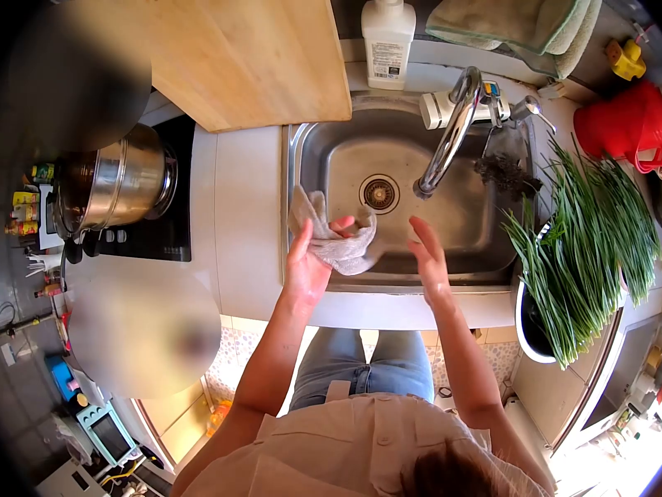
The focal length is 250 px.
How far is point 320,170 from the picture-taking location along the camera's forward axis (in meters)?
0.651

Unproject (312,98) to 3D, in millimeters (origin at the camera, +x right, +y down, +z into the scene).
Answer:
(-36, -265, 391)

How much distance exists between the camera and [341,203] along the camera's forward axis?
682 mm

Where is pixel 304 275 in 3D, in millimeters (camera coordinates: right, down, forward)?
(-35, 35, 331)

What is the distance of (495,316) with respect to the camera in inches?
18.79

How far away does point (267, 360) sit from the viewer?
315 mm

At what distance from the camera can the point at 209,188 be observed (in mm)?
547

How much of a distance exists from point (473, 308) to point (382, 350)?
0.266 m

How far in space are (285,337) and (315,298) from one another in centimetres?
6.9

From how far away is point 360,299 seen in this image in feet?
6.105

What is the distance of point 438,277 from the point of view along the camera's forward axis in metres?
0.342

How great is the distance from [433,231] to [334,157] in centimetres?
37.2

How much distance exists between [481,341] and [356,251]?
4.237 feet

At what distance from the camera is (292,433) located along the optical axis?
18.6 cm

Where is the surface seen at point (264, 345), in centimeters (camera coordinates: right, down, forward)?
(-9.4, 13.5, 33.0)

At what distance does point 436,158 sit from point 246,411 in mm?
388

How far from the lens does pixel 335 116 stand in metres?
0.442
